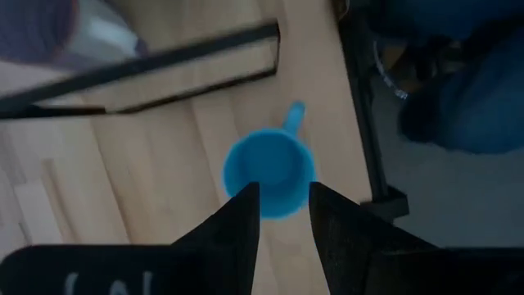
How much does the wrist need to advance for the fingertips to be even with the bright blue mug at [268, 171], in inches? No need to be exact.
Approximately 7 inches

